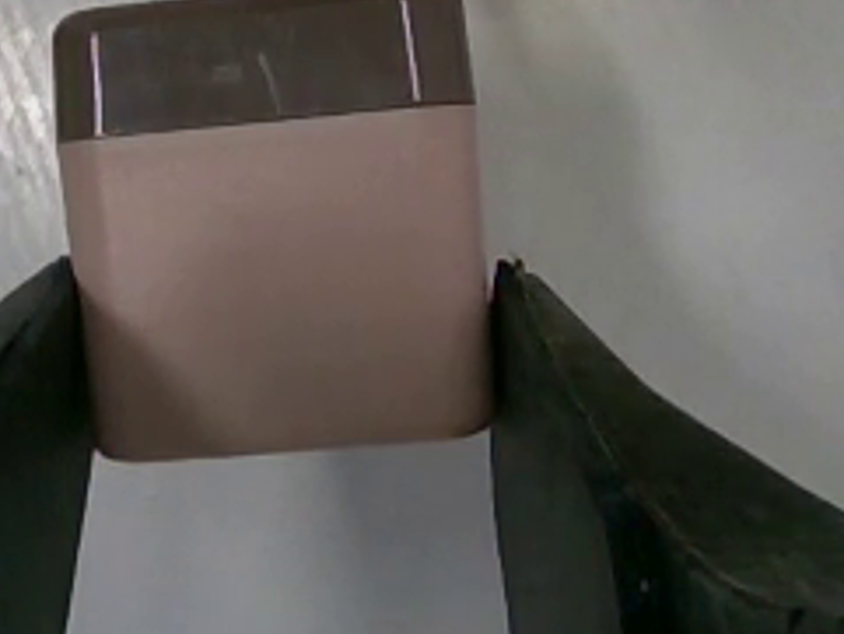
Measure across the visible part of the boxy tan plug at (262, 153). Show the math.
Physical span ≈ 4.0 cm
Edge pixels: (63, 169), (475, 137)
Apparent span = sqrt((475 - 63)^2 + (169 - 137)^2) = 413 px
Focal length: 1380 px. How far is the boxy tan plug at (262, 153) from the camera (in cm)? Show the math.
Distance from the camera = focal length * physical span / apparent span = 1380 * 4.0 / 413 = 13.4 cm
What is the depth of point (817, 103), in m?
0.201
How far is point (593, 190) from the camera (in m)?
0.203
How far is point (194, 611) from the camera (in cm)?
20.7
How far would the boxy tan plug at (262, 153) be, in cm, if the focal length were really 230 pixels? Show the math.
Distance from the camera = focal length * physical span / apparent span = 230 * 4.0 / 413 = 2.2 cm
